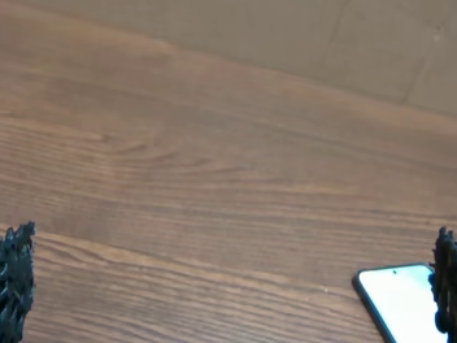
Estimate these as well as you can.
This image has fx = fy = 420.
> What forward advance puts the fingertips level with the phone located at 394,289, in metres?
0.156
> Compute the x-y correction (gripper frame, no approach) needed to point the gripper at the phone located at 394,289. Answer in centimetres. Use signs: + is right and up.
[11.9, -19.0]
